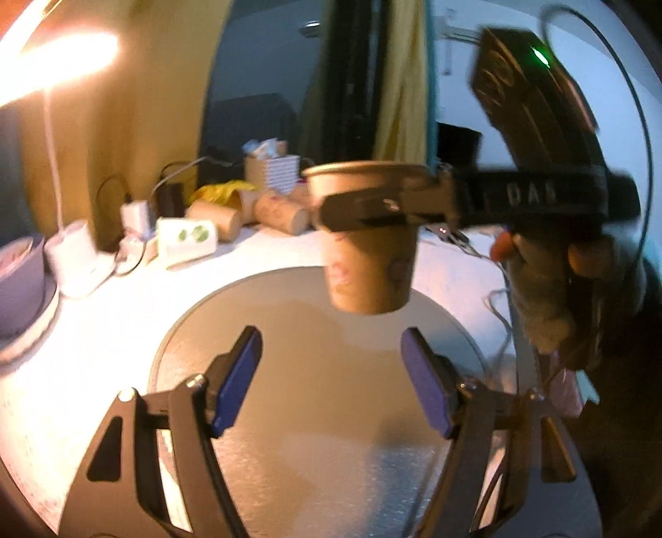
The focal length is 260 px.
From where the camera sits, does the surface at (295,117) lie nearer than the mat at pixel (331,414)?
no

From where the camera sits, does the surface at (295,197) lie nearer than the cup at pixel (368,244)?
no

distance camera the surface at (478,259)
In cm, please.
40.8 centimetres

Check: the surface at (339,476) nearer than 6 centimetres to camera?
no

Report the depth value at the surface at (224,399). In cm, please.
7.3 centimetres

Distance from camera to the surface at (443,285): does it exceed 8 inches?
yes

